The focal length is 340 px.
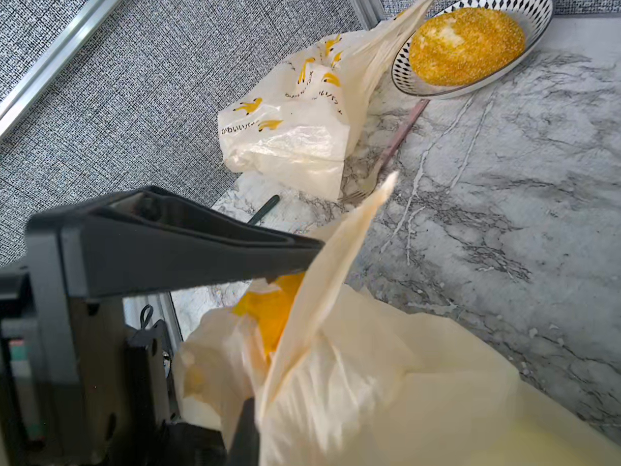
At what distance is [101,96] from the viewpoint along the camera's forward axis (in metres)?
0.616

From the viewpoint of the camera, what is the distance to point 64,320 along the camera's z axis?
78mm

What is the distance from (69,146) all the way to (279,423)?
0.747m

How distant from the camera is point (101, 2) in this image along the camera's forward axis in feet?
1.785

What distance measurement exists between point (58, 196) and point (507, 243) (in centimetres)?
77.8

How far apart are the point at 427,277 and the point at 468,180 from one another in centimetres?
13.2

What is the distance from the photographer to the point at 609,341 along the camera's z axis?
0.310 meters

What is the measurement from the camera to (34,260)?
74mm

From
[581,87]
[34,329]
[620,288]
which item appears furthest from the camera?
[581,87]

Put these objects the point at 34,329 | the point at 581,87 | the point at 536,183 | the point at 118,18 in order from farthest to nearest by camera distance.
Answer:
the point at 118,18, the point at 581,87, the point at 536,183, the point at 34,329

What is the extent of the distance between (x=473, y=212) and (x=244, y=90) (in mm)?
556

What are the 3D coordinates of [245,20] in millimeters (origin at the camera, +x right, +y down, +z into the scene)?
(-142, -422, 704)

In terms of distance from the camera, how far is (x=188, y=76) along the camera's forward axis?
68.8 cm

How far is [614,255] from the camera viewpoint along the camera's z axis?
33.9cm

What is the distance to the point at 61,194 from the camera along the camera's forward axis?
2.125 ft

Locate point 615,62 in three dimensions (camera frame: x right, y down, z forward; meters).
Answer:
(0.341, -0.181, 0.438)

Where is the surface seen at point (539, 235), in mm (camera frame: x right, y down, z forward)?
(226, 2, 379)

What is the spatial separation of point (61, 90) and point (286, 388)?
731 mm

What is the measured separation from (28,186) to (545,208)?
32.90 inches

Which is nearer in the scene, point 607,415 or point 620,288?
point 607,415

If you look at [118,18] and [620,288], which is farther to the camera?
[118,18]

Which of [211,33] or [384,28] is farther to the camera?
[211,33]

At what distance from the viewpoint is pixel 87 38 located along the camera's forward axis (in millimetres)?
549
